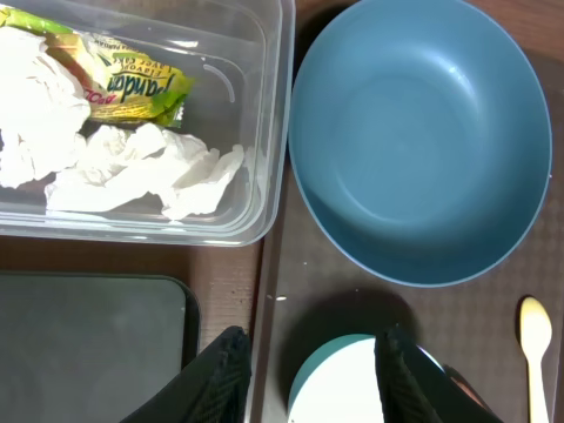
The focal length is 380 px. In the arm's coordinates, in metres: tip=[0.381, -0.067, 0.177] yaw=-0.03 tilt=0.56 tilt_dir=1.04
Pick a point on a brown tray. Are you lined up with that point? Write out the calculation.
Brown tray: at (324, 301)
Where the gripper would land: (233, 267)
Error right in the picture ≈ 0.068 m
Error up in the picture ≈ -0.026 m
Picture right, in the arm's axes = (cos(yaw), sin(yaw)) = (cos(-0.03), sin(-0.03)) = (1.000, -0.030)
Picture up, in the arm's axes = (-sin(yaw), cos(yaw)) = (0.030, 1.000)
Move = error right × picture right + error up × picture up = 0.068 × (1.000, -0.030) + (-0.026) × (0.030, 1.000) = (0.067, -0.028) m
New position = tip + move = (0.381, -0.067) + (0.067, -0.028) = (0.448, -0.095) m
Length of the move = √(0.067² + (-0.028)²) = 0.073 m
Lined up (within 0.02 m)? 0.073 ≥ 0.02, so no
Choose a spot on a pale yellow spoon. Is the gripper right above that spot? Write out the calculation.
Pale yellow spoon: at (536, 330)
Where the gripper would land: (233, 267)
Error right in the picture ≈ 0.263 m
Error up in the picture ≈ -0.060 m
Picture right, in the arm's axes = (cos(yaw), sin(yaw)) = (cos(-0.03), sin(-0.03)) = (1.000, -0.030)
Picture up, in the arm's axes = (-sin(yaw), cos(yaw)) = (0.030, 1.000)
Move = error right × picture right + error up × picture up = 0.263 × (1.000, -0.030) + (-0.060) × (0.030, 1.000) = (0.261, -0.068) m
New position = tip + move = (0.381, -0.067) + (0.261, -0.068) = (0.642, -0.135) m
Length of the move = √(0.261² + (-0.068)²) = 0.270 m
Lined up (within 0.02 m)? 0.270 ≥ 0.02, so no
